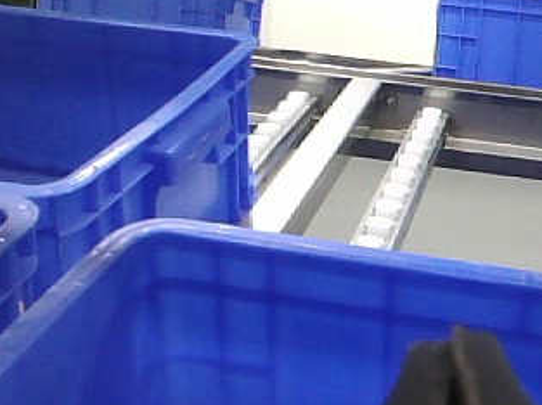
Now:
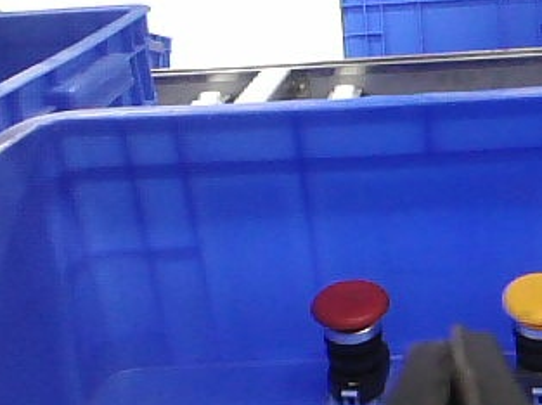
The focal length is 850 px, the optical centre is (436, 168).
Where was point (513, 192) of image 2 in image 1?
out of view
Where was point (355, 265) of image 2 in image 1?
out of view
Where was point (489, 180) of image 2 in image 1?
out of view
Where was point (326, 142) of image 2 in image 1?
[417, 302]
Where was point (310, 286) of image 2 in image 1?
out of view
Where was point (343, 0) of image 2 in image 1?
out of view
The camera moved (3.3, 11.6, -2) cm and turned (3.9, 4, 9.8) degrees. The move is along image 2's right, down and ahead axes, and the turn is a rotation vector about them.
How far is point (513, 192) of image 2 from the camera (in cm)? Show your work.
Match in image 1: out of view, so can't triangulate
Depth ≈ 45.9 cm
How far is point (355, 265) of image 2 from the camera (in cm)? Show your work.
Match in image 1: out of view, so can't triangulate
Depth ≈ 47.9 cm
